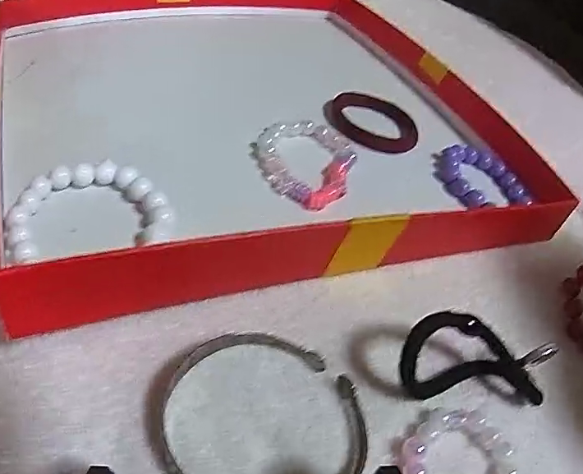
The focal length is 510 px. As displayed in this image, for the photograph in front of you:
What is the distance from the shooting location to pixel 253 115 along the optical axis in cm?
25.3

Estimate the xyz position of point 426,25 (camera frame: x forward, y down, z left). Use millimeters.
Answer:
(520, -243, -152)

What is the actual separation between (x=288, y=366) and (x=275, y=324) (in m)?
0.016

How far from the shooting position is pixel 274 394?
0.149 metres

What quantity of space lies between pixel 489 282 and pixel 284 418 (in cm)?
11.8

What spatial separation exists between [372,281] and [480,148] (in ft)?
0.484

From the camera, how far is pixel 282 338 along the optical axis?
0.540 ft

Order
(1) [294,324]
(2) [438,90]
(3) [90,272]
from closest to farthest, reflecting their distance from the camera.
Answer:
(3) [90,272] < (1) [294,324] < (2) [438,90]

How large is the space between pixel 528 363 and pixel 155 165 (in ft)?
0.554

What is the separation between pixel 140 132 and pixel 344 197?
0.097 metres

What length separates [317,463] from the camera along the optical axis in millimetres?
136

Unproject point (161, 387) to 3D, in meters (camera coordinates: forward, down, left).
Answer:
(0.142, 0.044, 0.039)

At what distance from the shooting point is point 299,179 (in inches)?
8.73

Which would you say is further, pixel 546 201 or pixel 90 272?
pixel 546 201

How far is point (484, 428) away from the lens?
154 mm

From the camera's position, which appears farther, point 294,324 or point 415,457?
point 294,324

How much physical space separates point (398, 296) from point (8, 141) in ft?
0.598

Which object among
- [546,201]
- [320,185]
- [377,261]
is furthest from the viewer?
[546,201]

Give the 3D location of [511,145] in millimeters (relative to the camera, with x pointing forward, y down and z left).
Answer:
(272, -58, -127)

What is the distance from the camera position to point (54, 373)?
0.136m

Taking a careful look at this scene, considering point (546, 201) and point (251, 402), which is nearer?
point (251, 402)

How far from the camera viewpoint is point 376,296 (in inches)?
7.38

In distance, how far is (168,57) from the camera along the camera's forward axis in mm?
285
